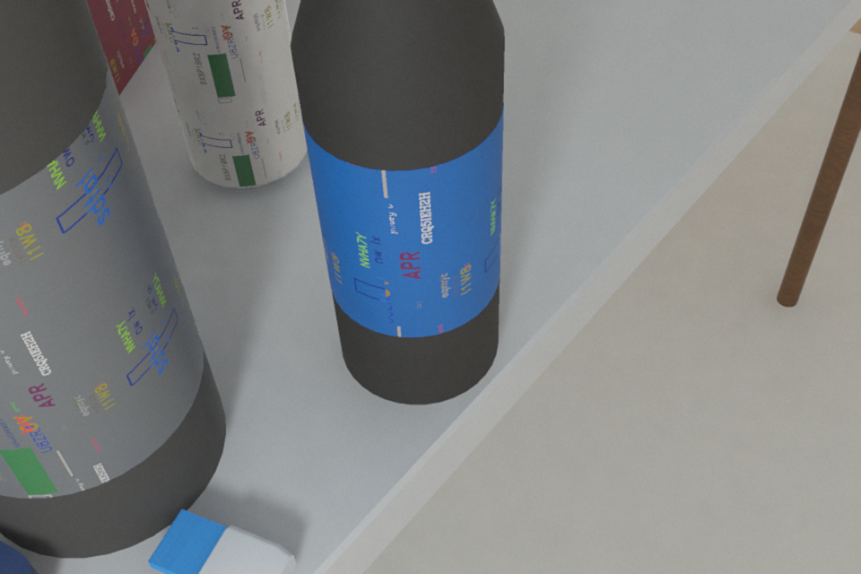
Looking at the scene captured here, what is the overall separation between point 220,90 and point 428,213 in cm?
14.5

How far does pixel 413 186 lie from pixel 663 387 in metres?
1.068

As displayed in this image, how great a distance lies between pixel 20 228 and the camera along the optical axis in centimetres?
23.3

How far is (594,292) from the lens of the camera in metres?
0.417

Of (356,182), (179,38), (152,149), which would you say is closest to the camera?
(356,182)

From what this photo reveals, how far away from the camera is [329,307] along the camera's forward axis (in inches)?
15.85

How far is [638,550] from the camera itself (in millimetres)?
1157

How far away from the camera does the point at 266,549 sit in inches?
12.79

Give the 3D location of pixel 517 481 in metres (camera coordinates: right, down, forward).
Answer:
(0.104, 0.232, 1.220)

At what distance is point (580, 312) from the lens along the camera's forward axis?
1.362ft

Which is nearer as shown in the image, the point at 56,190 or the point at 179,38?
the point at 56,190

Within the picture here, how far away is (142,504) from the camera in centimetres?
32.6

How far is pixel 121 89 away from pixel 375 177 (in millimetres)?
255

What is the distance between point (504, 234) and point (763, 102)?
0.510ft

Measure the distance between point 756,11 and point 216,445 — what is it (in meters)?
0.351

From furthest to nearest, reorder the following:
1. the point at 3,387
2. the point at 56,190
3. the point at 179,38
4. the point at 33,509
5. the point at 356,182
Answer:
the point at 179,38
the point at 33,509
the point at 356,182
the point at 3,387
the point at 56,190

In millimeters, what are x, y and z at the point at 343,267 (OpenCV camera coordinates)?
(-28, -6, 328)

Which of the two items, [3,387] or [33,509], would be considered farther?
[33,509]

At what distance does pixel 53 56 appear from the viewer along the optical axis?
222mm

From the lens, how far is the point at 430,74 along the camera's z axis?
264 millimetres

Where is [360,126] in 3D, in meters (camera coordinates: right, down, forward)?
(-0.019, -0.043, 0.274)

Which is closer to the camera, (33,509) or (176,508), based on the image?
(33,509)

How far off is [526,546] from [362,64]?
97.7 centimetres
